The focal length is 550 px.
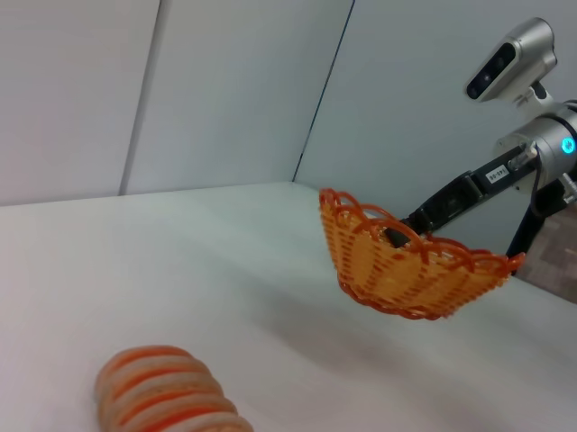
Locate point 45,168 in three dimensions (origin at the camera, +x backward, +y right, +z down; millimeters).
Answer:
(-516, -220, -47)

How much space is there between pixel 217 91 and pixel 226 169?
12.4 cm

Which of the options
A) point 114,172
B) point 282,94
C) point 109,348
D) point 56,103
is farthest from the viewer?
point 282,94

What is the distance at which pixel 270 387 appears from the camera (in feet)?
1.147

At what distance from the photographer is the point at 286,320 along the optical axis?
44.3cm

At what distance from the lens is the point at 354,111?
2.939ft

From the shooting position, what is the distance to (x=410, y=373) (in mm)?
424

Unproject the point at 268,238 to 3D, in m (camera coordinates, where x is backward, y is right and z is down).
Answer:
(-0.624, -0.016, 0.022)

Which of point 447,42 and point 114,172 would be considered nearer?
point 114,172

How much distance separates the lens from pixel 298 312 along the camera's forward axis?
465 millimetres

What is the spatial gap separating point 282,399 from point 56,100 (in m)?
0.335

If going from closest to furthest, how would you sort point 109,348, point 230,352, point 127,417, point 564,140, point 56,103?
point 127,417, point 109,348, point 230,352, point 564,140, point 56,103

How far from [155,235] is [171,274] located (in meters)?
0.082

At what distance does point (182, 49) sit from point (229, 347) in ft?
1.181

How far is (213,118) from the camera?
2.276 feet

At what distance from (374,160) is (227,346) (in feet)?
1.889

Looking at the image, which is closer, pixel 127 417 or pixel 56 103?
pixel 127 417

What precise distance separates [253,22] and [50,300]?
45.2cm

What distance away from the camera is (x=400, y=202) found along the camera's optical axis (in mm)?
884

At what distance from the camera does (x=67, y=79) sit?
49.7cm

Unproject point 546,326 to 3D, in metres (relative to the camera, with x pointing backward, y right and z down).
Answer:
(-0.635, 0.302, 0.124)

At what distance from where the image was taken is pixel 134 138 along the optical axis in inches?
23.46

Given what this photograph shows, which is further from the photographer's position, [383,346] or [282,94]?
[282,94]
